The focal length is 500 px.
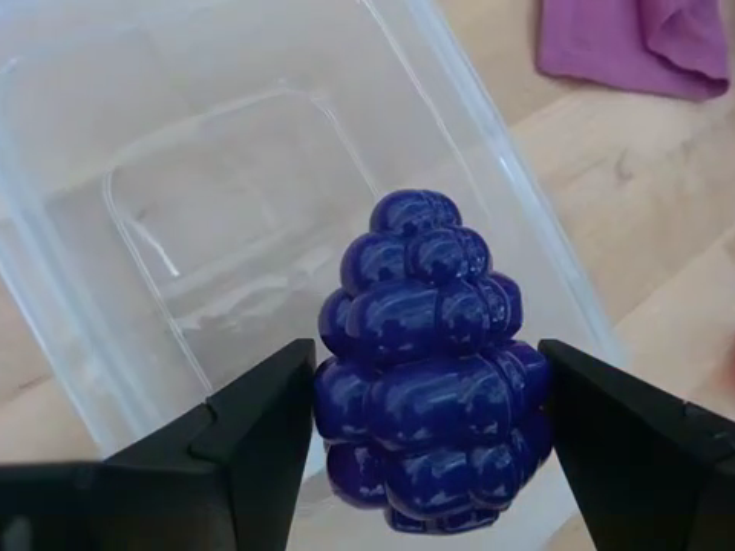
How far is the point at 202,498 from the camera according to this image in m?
0.05

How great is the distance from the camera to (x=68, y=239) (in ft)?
0.50

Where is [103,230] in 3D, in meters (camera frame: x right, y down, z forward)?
(-0.081, -0.014, 0.156)

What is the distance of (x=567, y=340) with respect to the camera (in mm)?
196

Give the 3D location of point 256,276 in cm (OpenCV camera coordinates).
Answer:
(-3.7, 0.0, 16.6)

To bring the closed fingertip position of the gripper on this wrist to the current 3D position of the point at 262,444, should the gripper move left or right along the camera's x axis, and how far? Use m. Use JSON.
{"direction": "left", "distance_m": 0.030}

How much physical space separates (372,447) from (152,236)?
0.357 feet

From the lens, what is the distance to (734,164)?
240mm

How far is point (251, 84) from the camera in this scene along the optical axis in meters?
0.18

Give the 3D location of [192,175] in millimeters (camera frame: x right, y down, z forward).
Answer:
(-58, -33, 166)

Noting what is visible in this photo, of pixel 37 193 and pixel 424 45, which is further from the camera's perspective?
pixel 424 45

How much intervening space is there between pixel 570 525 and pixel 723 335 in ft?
0.38

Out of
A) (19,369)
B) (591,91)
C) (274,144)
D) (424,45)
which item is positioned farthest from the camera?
(591,91)

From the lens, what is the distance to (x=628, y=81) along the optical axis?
0.23m

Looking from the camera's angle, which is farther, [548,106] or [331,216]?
[548,106]

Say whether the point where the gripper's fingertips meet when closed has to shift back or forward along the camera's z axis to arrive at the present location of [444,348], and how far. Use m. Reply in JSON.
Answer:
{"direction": "back", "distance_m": 0.021}

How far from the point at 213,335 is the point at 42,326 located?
0.05 meters

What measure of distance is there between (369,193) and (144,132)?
7.7cm

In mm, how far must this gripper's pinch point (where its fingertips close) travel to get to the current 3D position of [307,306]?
71

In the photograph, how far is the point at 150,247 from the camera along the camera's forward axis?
0.16 metres

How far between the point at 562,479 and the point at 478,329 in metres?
0.13

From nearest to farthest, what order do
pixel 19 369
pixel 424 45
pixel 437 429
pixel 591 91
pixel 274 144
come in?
pixel 437 429 → pixel 19 369 → pixel 274 144 → pixel 424 45 → pixel 591 91

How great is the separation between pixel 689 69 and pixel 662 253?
0.312 ft

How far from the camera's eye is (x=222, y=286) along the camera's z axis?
6.41 inches

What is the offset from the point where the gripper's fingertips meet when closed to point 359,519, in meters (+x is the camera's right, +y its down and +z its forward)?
(-0.018, 0.060, 0.054)

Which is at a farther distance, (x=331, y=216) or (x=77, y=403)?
(x=331, y=216)

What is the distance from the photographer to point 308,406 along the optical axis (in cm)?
9.3
